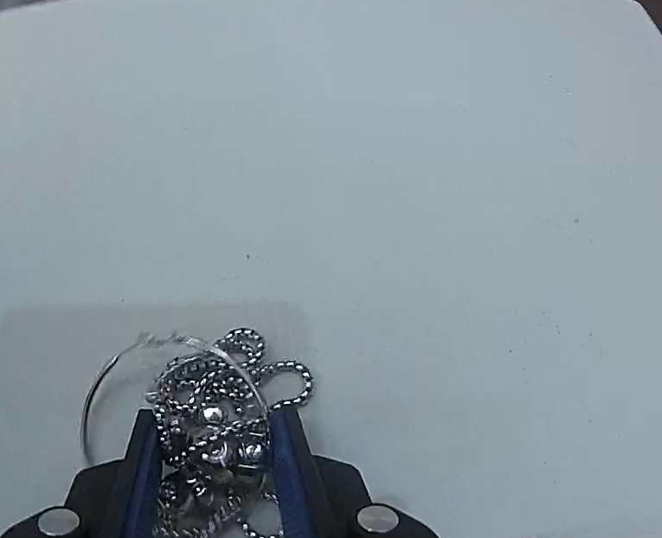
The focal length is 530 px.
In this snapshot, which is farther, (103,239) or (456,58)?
(456,58)

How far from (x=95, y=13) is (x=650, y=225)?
9.07 inches

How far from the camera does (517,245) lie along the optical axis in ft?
0.523

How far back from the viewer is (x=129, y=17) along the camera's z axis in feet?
0.613

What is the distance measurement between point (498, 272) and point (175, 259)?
0.096m

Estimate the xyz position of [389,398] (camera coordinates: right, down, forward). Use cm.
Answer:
(1.6, 3.4, 13.8)

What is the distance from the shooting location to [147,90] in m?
0.171

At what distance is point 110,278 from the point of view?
0.143 m

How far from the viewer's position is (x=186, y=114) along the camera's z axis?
0.551ft

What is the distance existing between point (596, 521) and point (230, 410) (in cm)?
11.0

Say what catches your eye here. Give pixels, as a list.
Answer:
- tangled silver ball chain (215, 426)
- thin wire ring (100, 393)

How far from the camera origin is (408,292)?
0.492 ft

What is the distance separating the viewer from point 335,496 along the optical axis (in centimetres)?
9.1

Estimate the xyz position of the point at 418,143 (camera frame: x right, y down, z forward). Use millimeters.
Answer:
(30, -41, 171)

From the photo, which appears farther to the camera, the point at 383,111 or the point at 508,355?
the point at 383,111

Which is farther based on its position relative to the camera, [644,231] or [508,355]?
[644,231]

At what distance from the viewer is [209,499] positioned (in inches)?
4.68

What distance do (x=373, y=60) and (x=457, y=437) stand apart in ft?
0.431
